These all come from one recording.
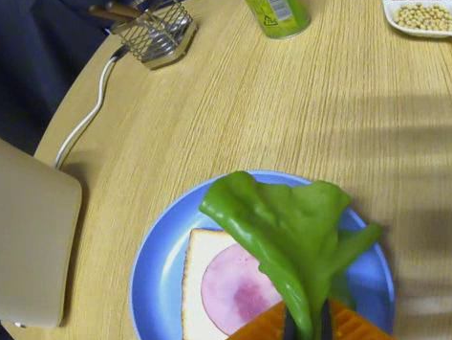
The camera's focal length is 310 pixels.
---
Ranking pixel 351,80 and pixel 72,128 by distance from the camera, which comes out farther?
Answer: pixel 72,128
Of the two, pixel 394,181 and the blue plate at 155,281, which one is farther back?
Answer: the blue plate at 155,281
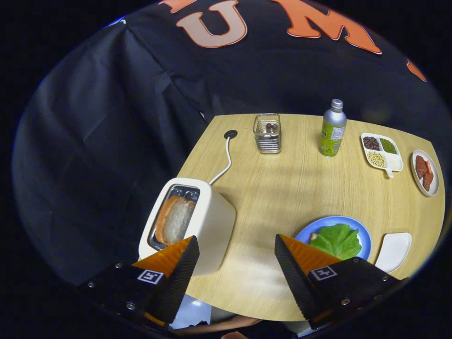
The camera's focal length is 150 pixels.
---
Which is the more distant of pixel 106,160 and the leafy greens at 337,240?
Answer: pixel 106,160
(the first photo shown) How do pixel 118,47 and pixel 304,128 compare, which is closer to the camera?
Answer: pixel 304,128
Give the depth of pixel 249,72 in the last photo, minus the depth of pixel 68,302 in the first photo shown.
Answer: 8.5 inches
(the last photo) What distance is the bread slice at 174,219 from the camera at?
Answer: 9.7 inches
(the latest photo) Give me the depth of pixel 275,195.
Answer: 15.4 inches
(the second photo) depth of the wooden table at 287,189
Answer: 15.3 inches
